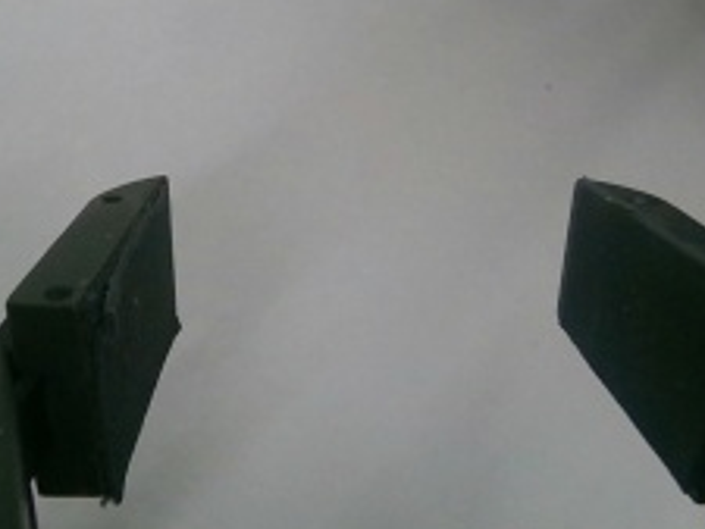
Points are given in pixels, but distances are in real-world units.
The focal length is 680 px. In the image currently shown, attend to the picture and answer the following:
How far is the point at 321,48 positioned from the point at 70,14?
7.3 cm

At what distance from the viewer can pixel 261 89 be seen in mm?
190

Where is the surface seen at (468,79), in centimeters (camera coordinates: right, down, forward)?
(3.8, -6.2, 22.6)

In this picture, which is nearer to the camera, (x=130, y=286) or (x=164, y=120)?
(x=130, y=286)

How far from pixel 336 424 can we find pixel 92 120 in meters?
0.096

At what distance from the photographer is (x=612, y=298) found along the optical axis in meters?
0.098

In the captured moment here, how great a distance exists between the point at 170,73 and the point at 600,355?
0.132 meters

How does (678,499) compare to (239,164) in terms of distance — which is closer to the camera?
(239,164)

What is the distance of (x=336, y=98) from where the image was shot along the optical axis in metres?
0.199

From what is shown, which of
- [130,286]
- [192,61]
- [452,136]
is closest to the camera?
[130,286]

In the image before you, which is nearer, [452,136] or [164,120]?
[164,120]

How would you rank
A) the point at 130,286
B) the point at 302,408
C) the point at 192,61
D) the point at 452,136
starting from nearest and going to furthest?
the point at 130,286 < the point at 302,408 < the point at 192,61 < the point at 452,136

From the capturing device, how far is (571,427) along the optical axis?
0.629 feet

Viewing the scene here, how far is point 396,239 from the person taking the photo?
0.623 ft

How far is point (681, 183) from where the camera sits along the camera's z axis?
0.824 feet

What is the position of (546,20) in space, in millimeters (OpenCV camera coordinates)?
(73, -92, 255)

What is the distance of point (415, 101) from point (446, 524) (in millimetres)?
121

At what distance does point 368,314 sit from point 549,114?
108mm

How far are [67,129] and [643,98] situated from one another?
0.683 feet

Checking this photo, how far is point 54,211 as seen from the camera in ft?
0.502

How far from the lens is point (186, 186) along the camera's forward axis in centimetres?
16.9

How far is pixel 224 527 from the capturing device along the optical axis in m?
0.145

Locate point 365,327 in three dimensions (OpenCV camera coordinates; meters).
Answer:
(0.003, 0.016, 0.176)
